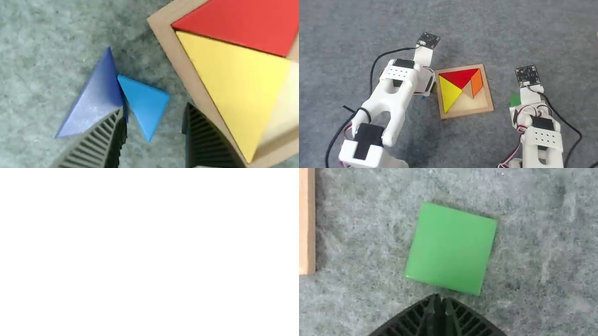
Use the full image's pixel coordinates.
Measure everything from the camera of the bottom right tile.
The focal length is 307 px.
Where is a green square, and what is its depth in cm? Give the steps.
Position in the image: (451, 249)
Edge pixels: (412, 238), (488, 258)
Span in the image = sqrt((488 - 412)**2 + (258 - 238)**2) = 79 px
Physical span ~ 3.6 cm
Depth = focal length * physical span / span in the image = 307 * 3.6 / 79 = 14.0 cm
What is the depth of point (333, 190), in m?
0.137
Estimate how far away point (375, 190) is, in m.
0.140
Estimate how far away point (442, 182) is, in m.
0.145
